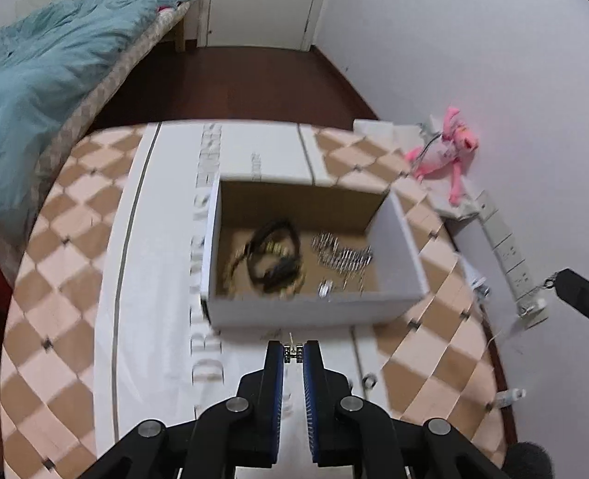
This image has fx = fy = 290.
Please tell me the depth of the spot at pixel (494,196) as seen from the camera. That's 72 centimeters.
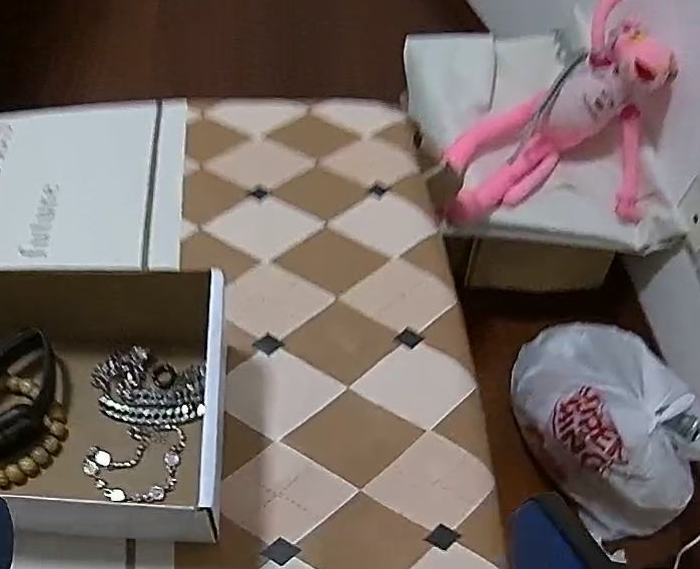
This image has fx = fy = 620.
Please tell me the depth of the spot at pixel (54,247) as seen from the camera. That's 38 centimeters.
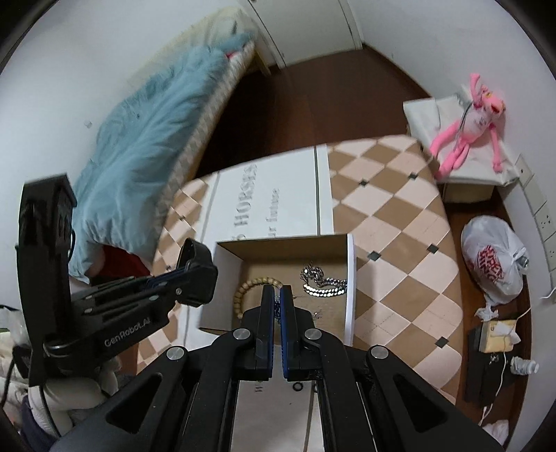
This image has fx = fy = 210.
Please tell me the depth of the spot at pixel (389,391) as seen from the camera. That's 5 centimeters.
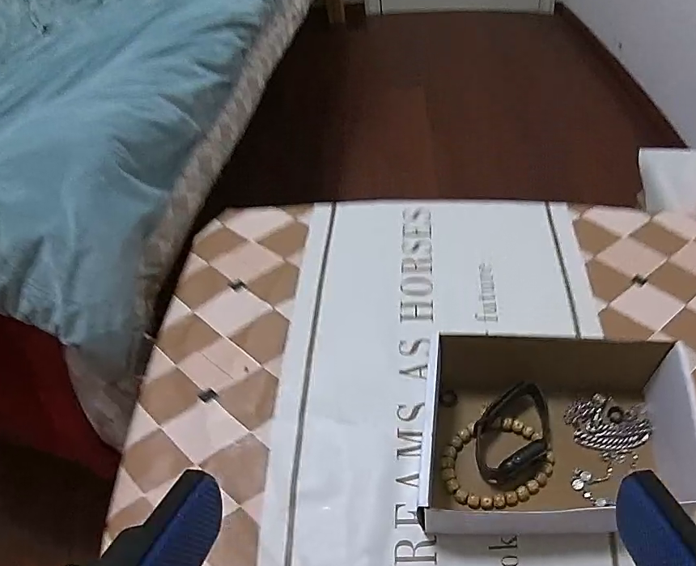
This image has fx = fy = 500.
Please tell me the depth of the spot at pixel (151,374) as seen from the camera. That's 42 centimeters.
